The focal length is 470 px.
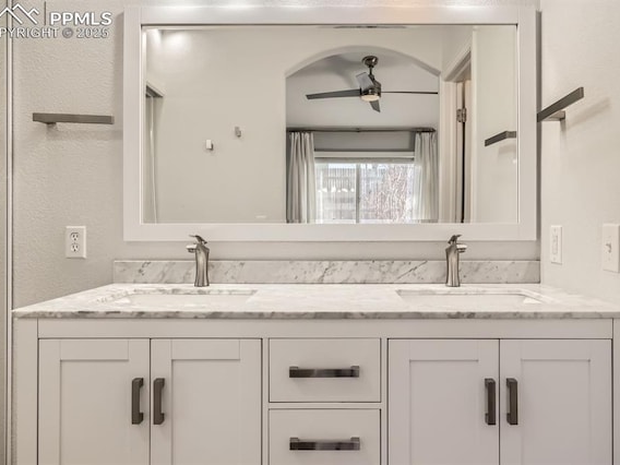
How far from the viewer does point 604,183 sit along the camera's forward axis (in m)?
1.22

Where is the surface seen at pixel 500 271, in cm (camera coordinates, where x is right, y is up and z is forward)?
(67, -14, 163)

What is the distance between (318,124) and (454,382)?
3.16 feet

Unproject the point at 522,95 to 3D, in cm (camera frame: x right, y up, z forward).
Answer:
(75, 48, 163)

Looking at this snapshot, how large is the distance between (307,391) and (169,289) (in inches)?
25.9

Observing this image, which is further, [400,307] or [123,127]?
[123,127]

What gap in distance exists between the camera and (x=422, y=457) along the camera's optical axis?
1112mm

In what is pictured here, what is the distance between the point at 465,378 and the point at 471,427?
0.38 ft

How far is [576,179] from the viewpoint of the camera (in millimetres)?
1367

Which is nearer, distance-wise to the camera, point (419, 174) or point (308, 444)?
point (308, 444)

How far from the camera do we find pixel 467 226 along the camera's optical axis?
1.64 metres

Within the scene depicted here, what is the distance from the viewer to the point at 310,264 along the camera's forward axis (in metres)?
1.65

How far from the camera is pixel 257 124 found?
1.67 m

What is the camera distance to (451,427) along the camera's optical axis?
1.11 m

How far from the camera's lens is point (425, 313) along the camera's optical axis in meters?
1.12

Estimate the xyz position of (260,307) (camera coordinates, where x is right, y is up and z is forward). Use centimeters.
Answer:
(-12, -19, 119)

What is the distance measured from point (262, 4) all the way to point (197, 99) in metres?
0.41

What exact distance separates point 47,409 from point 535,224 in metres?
1.57

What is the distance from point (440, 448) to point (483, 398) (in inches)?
6.1

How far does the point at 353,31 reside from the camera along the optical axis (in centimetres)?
166

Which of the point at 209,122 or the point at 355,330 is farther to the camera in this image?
the point at 209,122
